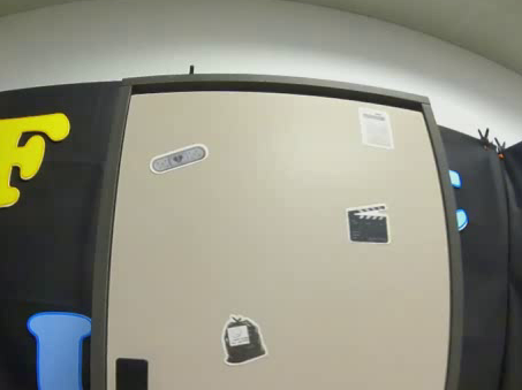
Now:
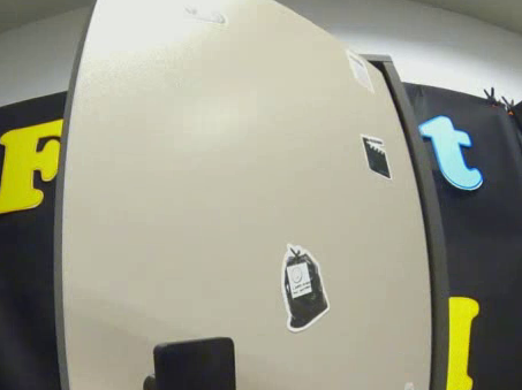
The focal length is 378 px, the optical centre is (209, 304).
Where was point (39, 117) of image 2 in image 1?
[26, 110]
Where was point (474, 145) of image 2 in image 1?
[463, 186]
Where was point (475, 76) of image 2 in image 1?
[472, 115]
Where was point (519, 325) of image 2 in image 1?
[486, 364]
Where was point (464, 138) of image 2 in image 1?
[448, 178]
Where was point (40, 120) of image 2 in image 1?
[27, 113]
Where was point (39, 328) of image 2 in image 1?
[0, 336]
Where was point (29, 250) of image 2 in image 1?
out of view
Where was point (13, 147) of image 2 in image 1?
out of view
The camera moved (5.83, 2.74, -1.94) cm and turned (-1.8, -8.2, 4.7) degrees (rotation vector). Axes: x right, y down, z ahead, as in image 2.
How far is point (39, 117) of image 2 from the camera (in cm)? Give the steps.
In image 1: (26, 110)
Lens distortion: too large to triangulate
Depth by eye ≈ 93.8 cm
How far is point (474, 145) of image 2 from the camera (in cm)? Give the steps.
In image 1: (463, 186)
Lens distortion: too large to triangulate
Depth by eye ≈ 79.9 cm
